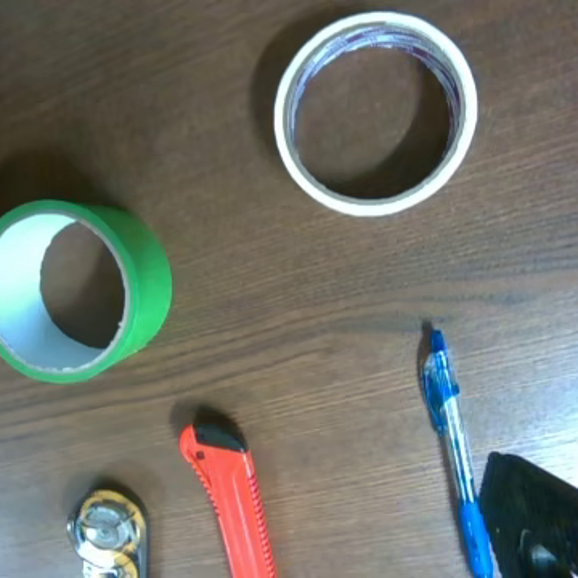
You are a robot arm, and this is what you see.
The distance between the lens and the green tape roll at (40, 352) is 27.4 cm.
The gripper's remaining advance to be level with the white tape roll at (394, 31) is 19.3 cm.
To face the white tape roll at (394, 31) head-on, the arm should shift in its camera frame up.
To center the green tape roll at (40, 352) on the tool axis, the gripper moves 10.5 cm left and 7.4 cm down.
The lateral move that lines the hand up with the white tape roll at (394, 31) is 7.0 cm right.
